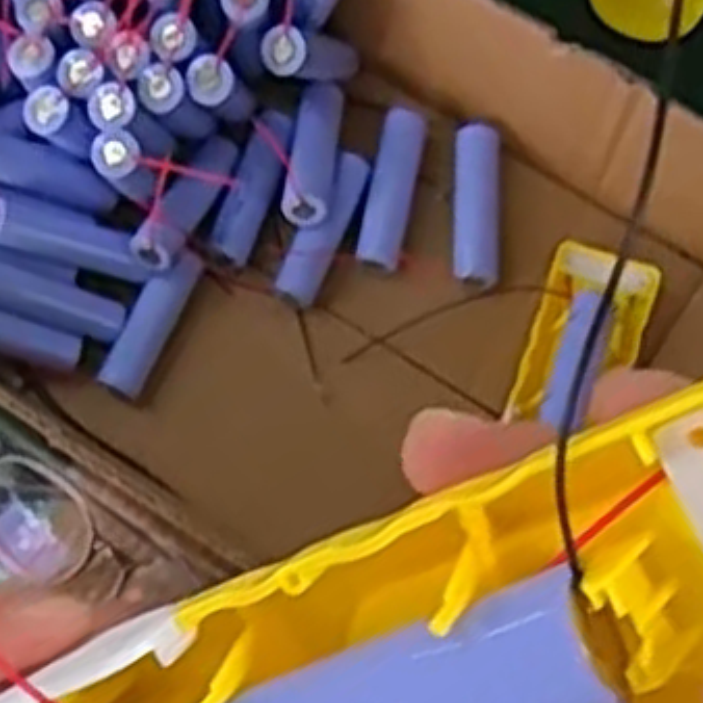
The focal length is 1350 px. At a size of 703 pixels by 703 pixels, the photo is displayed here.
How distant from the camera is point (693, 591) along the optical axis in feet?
0.507

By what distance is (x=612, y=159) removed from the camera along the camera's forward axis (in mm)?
545

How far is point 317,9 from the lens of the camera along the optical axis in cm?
55.3

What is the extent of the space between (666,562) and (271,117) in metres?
0.446

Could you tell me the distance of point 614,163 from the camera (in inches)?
21.45

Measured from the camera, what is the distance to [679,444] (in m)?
0.149

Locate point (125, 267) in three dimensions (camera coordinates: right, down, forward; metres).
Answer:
(-0.091, -0.033, 0.552)

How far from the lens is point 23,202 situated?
1.756 feet

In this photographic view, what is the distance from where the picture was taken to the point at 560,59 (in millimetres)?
535

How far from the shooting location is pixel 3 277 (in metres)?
0.533

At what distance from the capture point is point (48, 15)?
0.530 meters

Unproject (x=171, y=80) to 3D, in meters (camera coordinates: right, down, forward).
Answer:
(-0.068, -0.100, 0.522)

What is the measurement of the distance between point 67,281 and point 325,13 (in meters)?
0.148

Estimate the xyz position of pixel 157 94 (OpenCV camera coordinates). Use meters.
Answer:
(-0.073, -0.095, 0.521)
